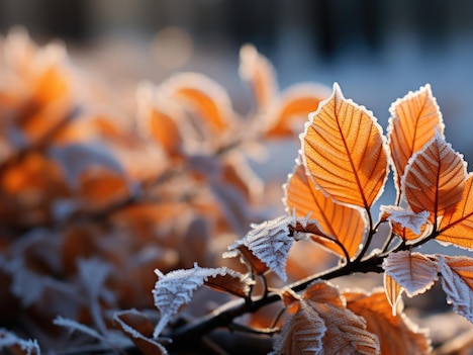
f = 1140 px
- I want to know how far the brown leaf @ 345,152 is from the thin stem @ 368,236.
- It's about 4.8 centimetres.
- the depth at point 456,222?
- It's about 61.0 centimetres away.
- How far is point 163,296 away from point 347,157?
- Approximately 12.3 centimetres.
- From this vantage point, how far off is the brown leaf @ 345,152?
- Close to 60.4 centimetres.
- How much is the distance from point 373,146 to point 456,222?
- Somewhere around 6.1 centimetres.
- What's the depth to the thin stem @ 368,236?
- Roughly 61.4 centimetres.
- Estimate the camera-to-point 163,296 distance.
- Looks like 56.3 centimetres.
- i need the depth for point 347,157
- Around 60.4 centimetres.
